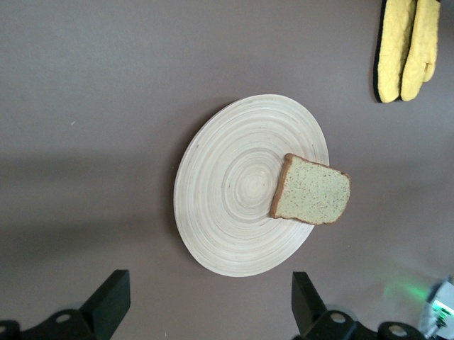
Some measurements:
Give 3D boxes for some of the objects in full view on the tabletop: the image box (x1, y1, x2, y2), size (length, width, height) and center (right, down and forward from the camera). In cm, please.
round white wooden plate: [174, 95, 328, 277]; [29.2, 27.6, 3.0]; [4.3, 3.0, 44.9] cm

